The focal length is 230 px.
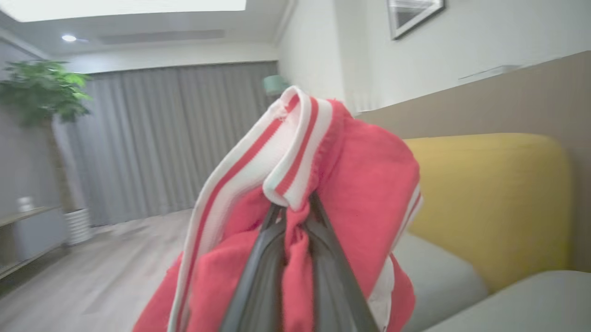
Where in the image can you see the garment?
(359, 184)

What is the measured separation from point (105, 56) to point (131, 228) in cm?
227.7

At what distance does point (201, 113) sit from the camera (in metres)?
3.284

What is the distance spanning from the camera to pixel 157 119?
312.2cm

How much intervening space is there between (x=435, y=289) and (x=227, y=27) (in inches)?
139.10

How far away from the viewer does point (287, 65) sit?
3.119m

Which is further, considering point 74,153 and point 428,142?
point 74,153

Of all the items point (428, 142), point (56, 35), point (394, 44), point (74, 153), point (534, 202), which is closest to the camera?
point (534, 202)

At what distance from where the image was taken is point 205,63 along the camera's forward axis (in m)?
3.205

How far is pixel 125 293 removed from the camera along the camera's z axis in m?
1.313

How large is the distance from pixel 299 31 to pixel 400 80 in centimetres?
152.1

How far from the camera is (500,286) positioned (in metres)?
0.620

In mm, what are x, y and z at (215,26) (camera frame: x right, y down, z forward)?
(-1047, -1967, 2889)

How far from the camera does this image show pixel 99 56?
2817mm

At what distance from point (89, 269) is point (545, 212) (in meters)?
2.636

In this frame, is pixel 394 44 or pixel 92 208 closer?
pixel 394 44

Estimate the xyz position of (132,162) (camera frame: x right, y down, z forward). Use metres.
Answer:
(-2.255, -0.191, 3.073)

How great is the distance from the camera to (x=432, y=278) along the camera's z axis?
589 millimetres
